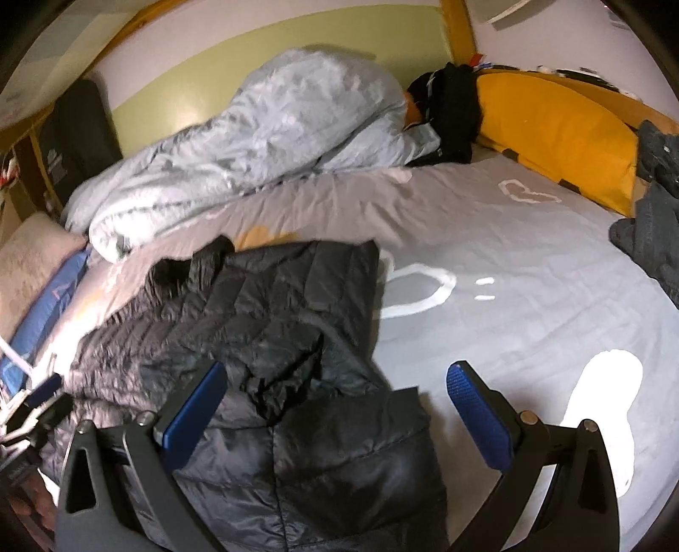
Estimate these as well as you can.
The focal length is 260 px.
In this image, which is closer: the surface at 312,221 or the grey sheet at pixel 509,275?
grey sheet at pixel 509,275

